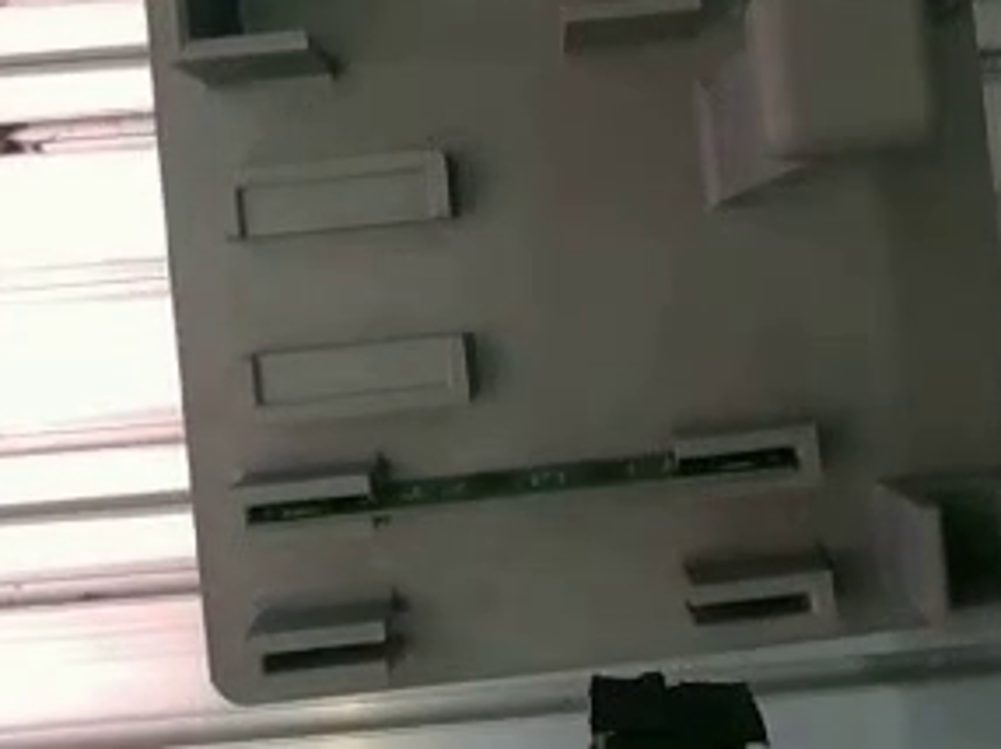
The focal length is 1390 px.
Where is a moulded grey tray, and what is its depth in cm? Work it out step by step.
Position in the image: (582, 225)
Edges: (181, 307), (996, 223)
Apparent span = sqrt((996 - 181)**2 + (307 - 223)**2) = 819 px
Physical span ~ 21.4 cm
Depth = focal length * physical span / apparent span = 1390 * 21.4 / 819 = 36.3 cm
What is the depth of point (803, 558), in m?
0.357
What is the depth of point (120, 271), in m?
0.366
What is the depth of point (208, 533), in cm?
35.6
